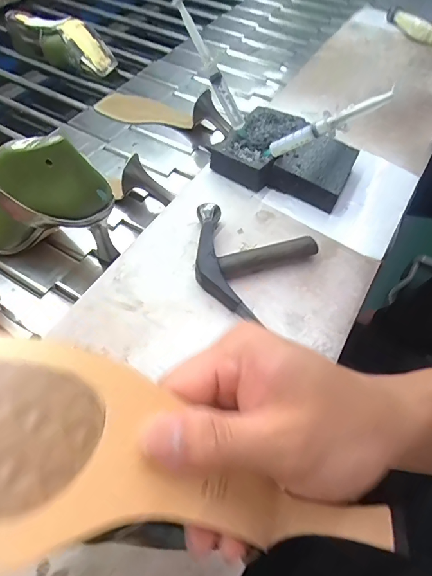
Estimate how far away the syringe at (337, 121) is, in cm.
42.6
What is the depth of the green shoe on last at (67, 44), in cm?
78.2
